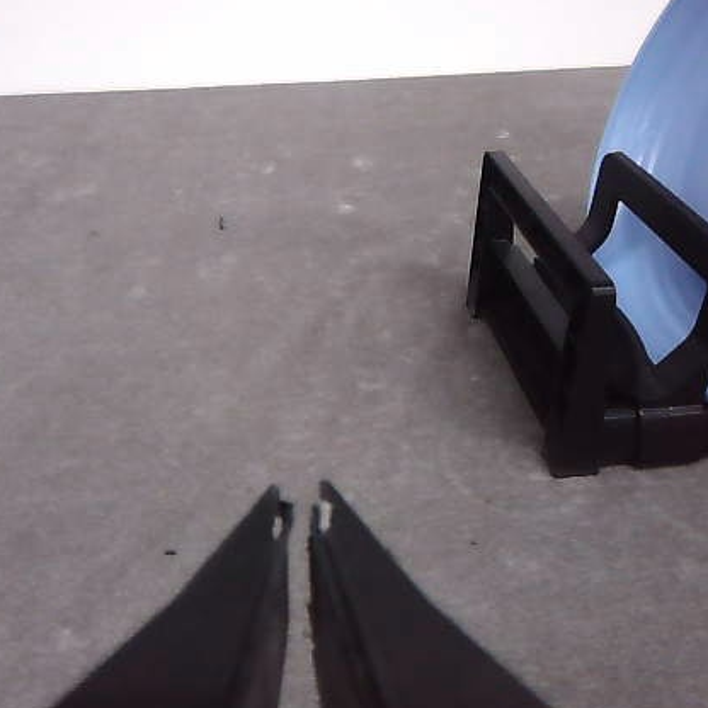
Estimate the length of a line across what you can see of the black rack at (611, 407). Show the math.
Real size ~ 12.8 cm
Opposite edges: (624, 156), (655, 466)
Size in the image = sqrt((655 - 624)**2 + (466 - 156)**2) = 312 px
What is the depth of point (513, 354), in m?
0.333
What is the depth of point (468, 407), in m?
0.317
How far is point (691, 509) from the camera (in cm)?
26.7
